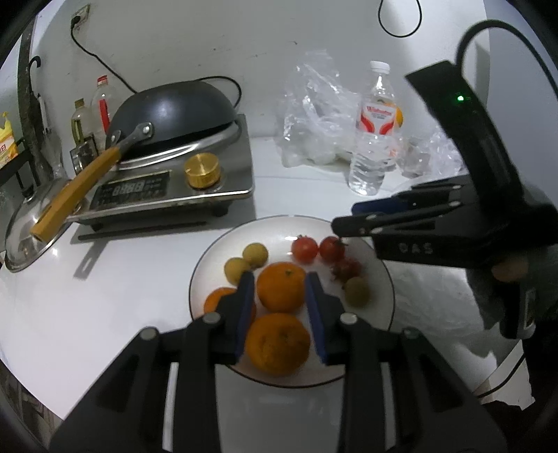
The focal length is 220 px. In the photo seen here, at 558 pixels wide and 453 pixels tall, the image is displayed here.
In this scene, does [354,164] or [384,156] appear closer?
[384,156]

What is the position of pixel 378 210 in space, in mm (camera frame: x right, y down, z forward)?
(93, -14, 181)

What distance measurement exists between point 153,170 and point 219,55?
17.39 inches

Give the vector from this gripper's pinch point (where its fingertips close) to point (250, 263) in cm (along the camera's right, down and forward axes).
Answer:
(-2.6, 0.3, 7.3)

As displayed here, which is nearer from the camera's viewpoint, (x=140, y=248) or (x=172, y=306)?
(x=172, y=306)

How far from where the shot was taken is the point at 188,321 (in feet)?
0.557

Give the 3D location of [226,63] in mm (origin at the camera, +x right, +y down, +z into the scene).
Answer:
(-142, -449, 456)

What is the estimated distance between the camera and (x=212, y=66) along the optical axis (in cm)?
45.4

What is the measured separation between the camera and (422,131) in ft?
2.049

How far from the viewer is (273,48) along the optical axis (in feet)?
1.455

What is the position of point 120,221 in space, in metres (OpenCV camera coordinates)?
(-0.242, -0.005, 0.266)

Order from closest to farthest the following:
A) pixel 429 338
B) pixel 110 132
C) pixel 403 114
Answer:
pixel 429 338
pixel 110 132
pixel 403 114

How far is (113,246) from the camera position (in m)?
0.240

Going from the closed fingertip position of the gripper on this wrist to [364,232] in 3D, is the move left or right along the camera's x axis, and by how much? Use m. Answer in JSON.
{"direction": "right", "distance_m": 0.066}

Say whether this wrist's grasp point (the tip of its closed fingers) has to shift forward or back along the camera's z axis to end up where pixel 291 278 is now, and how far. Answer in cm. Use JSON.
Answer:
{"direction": "forward", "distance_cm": 2.6}

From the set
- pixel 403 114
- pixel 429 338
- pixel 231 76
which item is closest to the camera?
pixel 429 338

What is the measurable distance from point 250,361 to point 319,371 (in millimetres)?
49

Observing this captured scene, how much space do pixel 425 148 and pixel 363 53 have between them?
15.90 inches

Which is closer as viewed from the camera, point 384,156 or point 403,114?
point 384,156

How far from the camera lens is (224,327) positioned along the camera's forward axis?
7.7 centimetres

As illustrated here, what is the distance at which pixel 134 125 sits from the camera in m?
0.269

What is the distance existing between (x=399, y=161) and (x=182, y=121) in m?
0.477

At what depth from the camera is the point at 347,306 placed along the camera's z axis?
172 millimetres

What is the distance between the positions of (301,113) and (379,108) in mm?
154

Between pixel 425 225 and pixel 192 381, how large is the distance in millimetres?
126

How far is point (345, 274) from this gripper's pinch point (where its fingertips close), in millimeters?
84

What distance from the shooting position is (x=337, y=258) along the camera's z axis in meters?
0.202
